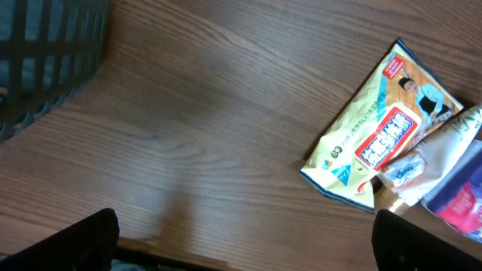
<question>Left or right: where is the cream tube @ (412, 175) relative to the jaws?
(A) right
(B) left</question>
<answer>(A)</answer>
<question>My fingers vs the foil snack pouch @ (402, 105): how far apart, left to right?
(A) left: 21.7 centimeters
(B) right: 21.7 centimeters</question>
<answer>(B)</answer>
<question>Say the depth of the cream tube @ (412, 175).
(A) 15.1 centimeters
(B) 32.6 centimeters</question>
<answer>(B)</answer>
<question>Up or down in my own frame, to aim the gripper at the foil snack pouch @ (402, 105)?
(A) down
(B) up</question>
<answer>(A)</answer>
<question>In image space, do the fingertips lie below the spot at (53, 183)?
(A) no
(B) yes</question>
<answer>(B)</answer>
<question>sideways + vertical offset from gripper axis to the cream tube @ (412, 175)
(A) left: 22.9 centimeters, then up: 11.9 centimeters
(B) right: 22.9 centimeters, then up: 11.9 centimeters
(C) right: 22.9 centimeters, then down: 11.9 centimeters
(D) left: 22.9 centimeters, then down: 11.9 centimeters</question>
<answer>(C)</answer>
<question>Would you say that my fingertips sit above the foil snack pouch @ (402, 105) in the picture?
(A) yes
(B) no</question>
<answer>(B)</answer>
